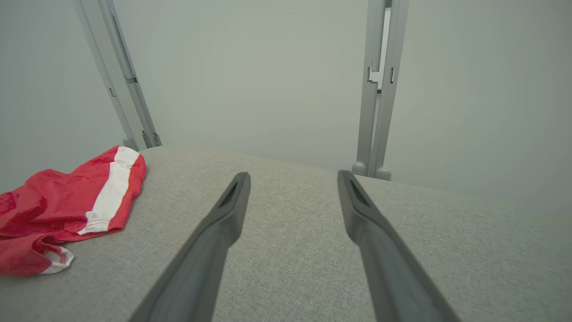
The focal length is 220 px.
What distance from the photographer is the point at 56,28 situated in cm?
73.4

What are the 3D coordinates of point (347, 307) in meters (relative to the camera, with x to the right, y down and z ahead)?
(0.050, 0.119, 0.175)

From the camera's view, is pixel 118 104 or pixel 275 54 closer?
pixel 275 54

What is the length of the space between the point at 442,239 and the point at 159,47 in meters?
1.035

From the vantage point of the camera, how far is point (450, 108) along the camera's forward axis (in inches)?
19.50

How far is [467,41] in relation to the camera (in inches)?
16.98

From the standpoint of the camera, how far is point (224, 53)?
71.9 centimetres

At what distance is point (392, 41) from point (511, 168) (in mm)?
399

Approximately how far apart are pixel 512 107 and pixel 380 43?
30.8 centimetres

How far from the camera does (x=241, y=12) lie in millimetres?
631

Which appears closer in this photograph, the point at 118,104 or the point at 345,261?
the point at 345,261

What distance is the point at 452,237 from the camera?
9.15 inches

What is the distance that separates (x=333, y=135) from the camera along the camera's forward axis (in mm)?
667

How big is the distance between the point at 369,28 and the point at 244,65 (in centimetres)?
38.2

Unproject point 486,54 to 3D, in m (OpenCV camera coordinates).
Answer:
(0.404, -0.213, 0.426)

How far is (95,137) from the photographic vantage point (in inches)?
35.72

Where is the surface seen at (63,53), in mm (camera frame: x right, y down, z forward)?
(-814, -391, 767)

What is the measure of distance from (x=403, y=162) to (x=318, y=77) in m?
0.328

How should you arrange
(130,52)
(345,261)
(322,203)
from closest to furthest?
(345,261), (322,203), (130,52)

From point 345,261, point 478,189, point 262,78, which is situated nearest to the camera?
point 345,261

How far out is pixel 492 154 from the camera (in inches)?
19.42

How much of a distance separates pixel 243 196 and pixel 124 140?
1.176 metres

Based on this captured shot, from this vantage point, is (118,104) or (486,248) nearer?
(486,248)
